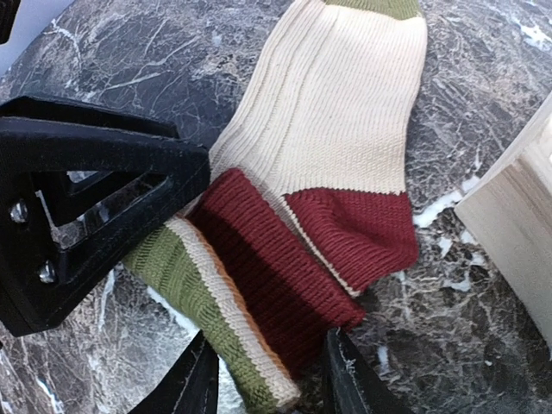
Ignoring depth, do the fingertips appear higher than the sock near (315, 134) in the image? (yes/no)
no
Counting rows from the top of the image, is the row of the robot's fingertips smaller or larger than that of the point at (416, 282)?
larger
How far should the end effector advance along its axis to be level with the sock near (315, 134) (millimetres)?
58 millimetres
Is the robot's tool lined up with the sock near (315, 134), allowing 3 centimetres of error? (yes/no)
no
